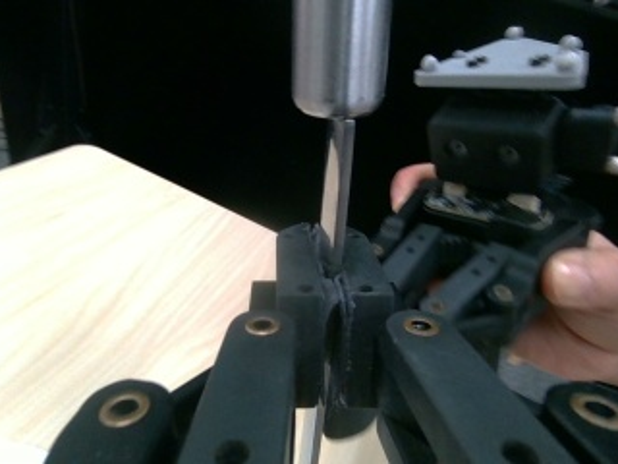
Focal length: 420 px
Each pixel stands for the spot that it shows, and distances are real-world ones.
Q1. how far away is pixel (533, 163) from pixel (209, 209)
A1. I'd say 17.0 inches.

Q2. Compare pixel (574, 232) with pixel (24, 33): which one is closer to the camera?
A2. It looks like pixel (574, 232) is nearer.

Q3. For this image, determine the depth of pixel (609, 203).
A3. Maybe 43.4 inches.

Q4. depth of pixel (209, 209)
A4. 21.1 inches or so.

